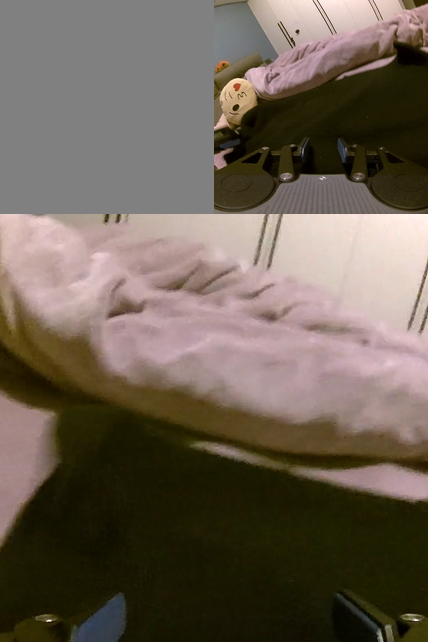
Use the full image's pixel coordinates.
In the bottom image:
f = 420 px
How much farther off is point (392, 286) than point (352, 373) (centimetres)?

142.1

Report the depth value at point (2, 294). Use centimetres.

49.0

Quick one: depth of point (30, 410) (centimetres)?

45.8

does point (188, 350) exceed 80 cm in distance from the camera

no

